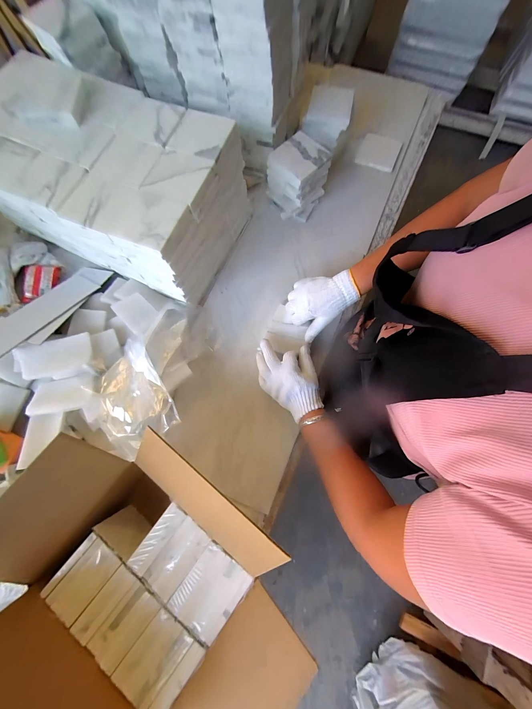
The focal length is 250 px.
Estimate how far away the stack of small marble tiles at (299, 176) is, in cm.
57.4
